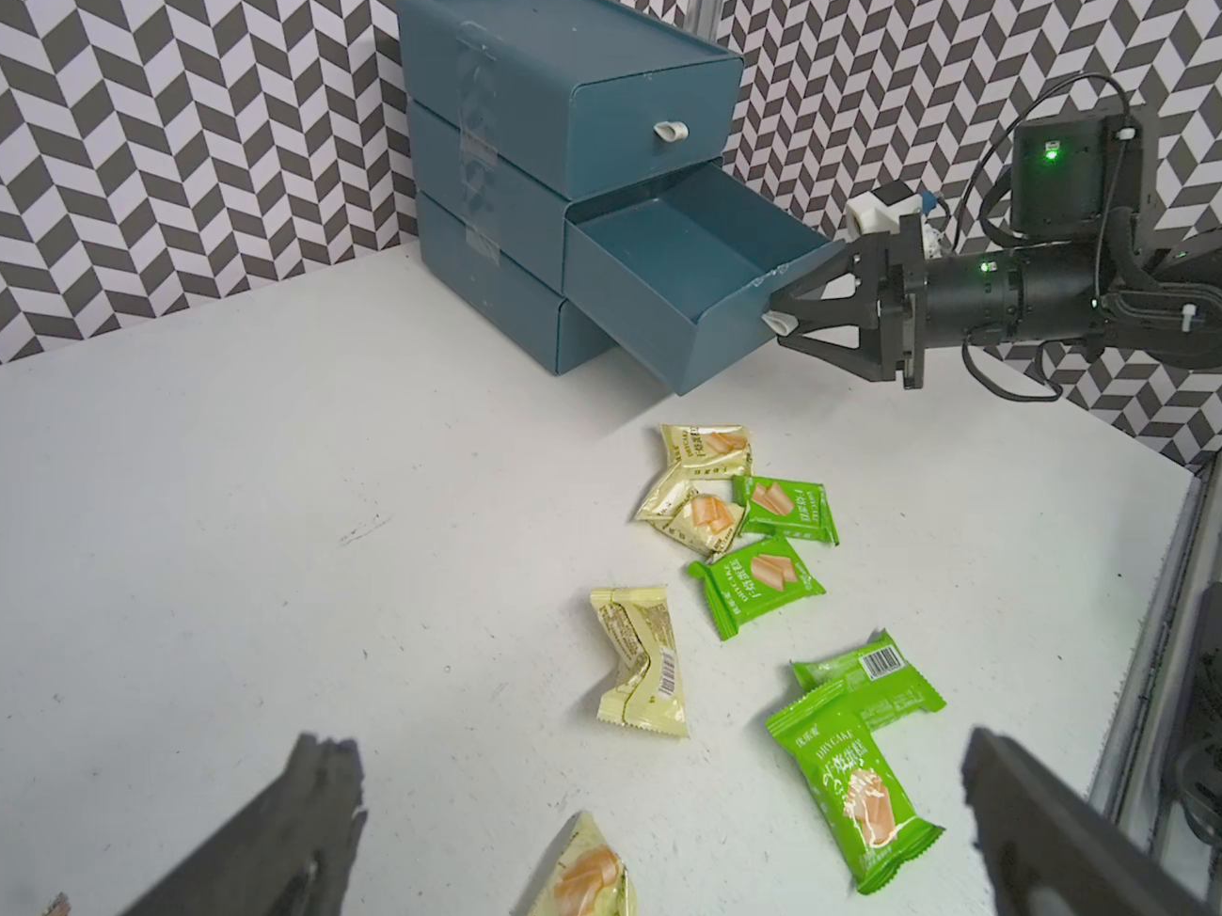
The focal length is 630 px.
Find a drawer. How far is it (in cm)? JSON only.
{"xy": [554, 74], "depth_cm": 42.3}
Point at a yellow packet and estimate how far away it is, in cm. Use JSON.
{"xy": [711, 450], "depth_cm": 49.6}
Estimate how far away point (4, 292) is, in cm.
45.2
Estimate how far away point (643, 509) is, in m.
0.45
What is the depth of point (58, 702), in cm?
32.1
